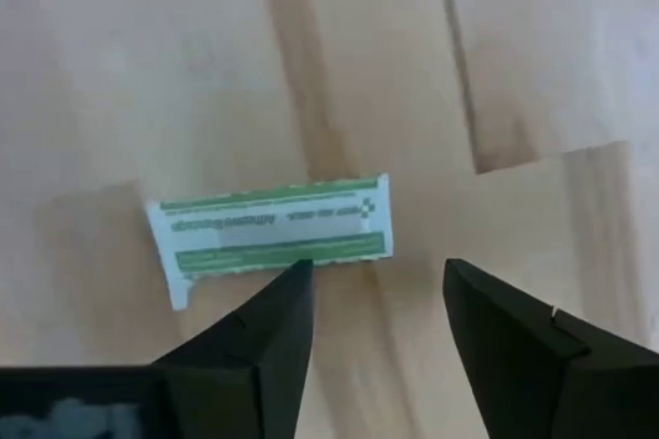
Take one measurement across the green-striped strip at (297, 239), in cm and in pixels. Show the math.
Physical span ≈ 6.1 cm
Edges: (160, 256), (391, 228)
Apparent span = √((391 − 160)² + (256 − 228)²) = 233 px
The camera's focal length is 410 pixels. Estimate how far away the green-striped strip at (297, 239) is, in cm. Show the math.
Distance = focal length × physical span ÷ apparent span = 410 × 6.1 ÷ 233 = 10.7 cm
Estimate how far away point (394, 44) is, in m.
0.104
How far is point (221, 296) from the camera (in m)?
0.110
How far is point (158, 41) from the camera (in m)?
0.099
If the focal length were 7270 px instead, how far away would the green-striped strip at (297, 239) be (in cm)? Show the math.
Distance = focal length × physical span ÷ apparent span = 7270 × 6.1 ÷ 233 = 190.3 cm
